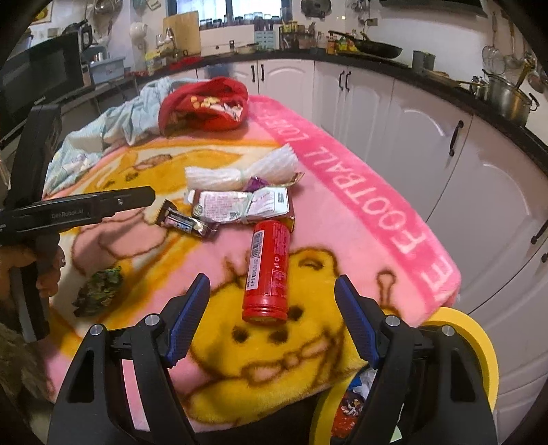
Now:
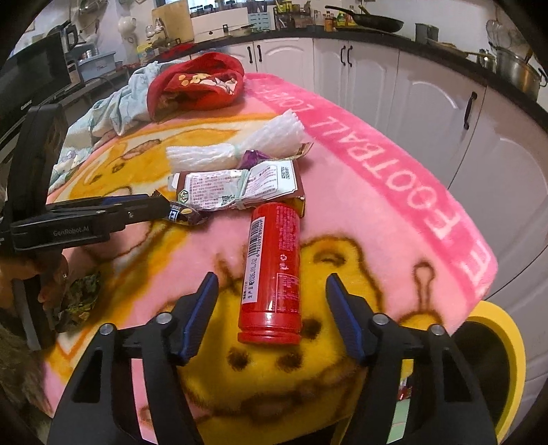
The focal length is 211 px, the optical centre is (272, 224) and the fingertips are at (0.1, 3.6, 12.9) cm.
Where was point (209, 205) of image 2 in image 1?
[219, 219]
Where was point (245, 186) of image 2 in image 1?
[249, 206]
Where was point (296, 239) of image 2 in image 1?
[286, 247]
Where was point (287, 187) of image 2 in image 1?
[282, 209]
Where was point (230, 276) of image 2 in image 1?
[235, 273]
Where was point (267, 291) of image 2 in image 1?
[264, 282]
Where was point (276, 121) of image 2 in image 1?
[276, 154]
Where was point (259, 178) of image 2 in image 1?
[260, 200]
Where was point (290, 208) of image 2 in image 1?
[283, 225]
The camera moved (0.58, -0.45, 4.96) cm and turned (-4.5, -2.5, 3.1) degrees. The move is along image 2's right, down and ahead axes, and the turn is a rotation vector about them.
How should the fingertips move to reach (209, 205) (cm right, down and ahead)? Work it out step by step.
Same point in image 1: (219, 219)
Lens distortion: small
Corrected for the turn = (219, 219) rotated by (4.5, 2.5, -3.1) degrees = (228, 205)
Disparity in x = 228 − 209 = 19 px
Pixels from centre = 228 − 272 = -44 px
Depth = (focal length × move right − pixels from centre × move ahead) ÷ disparity = (211 × 0.58 − (-44) × 4.96) ÷ 19 = (122.38 − (-218.24)) ÷ 19 = 340.62 ÷ 19 = 17.9 cm
Right of the camera ≈ -5.5 cm
Down from the camera ≈ -1.7 cm
Offset = (right, down, depth) − fingertips = (-5.5, -1.7, 17.9) − (0.1, 3.6, 12.9) = (-5.6, -5.3, 5.0) cm
Between the fingers? no
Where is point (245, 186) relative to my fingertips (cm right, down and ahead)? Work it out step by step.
Same point in image 1: (249, 206)
Lens distortion: small
Corrected for the turn = (249, 206) rotated by (4.5, 2.5, -3.1) degrees = (257, 190)
Disparity in x = 257 − 245 = 12 px
Pixels from centre = 257 − 272 = -15 px
Depth = (focal length × move right − pixels from centre × move ahead) ÷ disparity = (211 × 0.58 − (-15) × 4.96) ÷ 12 = (122.38 − (-74.4)) ÷ 12 = 196.78 ÷ 12 = 16.4 cm
Right of the camera = (x − centre x) × depth ÷ focal length = (245 − 272) × 16.4 ÷ 211 = -2.1 cm
Down from the camera = (y − centre y) × depth ÷ focal length = (186 − 224) × 16.4 ÷ 211 = -3.0 cm
Offset = (right, down, depth) − fingertips = (-2.1, -3.0, 16.4) − (0.1, 3.6, 12.9) = (-2.2, -6.6, 3.5) cm
Between the fingers? no
